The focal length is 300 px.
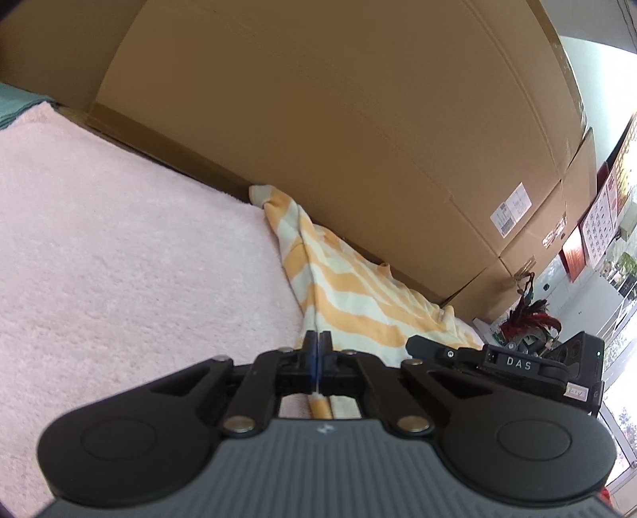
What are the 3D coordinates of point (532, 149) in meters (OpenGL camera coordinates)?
(0.336, 0.191, -0.377)

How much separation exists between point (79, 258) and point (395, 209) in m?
0.364

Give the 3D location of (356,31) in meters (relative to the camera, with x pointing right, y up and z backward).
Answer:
(0.030, 0.246, -0.241)

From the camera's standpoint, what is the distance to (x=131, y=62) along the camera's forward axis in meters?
0.202

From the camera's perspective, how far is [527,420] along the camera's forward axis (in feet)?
0.173

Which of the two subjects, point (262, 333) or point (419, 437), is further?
point (262, 333)

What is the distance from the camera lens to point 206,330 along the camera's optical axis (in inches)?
6.07

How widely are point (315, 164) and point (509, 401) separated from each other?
316mm

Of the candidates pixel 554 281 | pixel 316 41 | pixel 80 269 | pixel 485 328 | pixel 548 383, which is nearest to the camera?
pixel 80 269

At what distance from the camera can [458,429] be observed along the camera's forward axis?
0.183 ft

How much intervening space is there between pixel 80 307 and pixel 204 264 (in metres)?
0.099

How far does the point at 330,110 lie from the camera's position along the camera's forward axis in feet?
0.960

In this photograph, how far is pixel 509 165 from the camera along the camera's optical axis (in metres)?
0.385

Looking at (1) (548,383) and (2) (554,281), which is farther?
(2) (554,281)

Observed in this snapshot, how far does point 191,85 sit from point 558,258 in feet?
3.272

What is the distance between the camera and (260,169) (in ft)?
1.050

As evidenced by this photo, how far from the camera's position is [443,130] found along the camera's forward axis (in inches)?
13.02

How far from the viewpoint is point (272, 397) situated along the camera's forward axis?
73mm

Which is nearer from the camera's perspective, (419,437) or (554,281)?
(419,437)

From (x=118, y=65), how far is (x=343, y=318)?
0.341 m

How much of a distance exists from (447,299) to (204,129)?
1.705 ft

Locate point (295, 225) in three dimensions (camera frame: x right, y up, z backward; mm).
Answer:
(-32, 40, -292)

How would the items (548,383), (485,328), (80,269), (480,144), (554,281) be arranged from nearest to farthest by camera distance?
(80,269) → (548,383) → (480,144) → (485,328) → (554,281)
